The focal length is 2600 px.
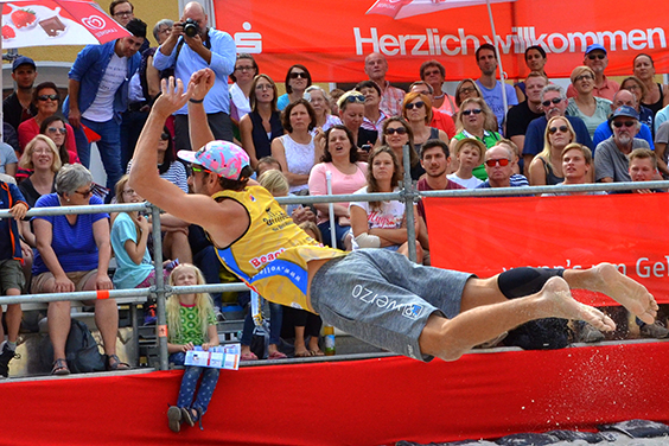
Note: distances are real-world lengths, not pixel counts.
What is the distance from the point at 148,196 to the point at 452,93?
1915 cm

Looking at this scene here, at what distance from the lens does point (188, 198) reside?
40.8ft

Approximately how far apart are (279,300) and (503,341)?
14.6 ft

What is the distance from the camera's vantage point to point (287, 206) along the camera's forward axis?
17499mm

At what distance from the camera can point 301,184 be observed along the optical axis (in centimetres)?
1986

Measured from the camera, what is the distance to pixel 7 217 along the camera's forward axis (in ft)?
52.1

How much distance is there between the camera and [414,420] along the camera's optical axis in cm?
1686

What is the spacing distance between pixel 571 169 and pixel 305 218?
6.06ft

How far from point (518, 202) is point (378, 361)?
136cm

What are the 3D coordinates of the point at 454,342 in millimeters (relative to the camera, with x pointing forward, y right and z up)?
(11577, 534, -529)

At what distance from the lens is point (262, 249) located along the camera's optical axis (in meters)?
12.7

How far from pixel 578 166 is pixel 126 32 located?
15.2ft

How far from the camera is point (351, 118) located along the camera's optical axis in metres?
21.1

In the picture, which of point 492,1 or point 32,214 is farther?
point 492,1

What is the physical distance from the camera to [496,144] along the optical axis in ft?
65.1

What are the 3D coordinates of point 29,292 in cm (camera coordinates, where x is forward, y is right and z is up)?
(1649, -194, -44)

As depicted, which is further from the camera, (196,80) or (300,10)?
(300,10)

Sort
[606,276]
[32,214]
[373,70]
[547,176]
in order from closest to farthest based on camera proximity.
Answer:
[606,276]
[32,214]
[547,176]
[373,70]

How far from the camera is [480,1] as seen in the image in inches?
988

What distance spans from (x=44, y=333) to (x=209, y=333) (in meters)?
1.26

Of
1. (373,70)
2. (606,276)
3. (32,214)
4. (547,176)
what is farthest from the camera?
(373,70)

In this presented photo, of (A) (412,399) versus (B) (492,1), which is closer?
(A) (412,399)

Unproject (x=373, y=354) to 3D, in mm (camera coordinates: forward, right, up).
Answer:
(17030, 252, -856)
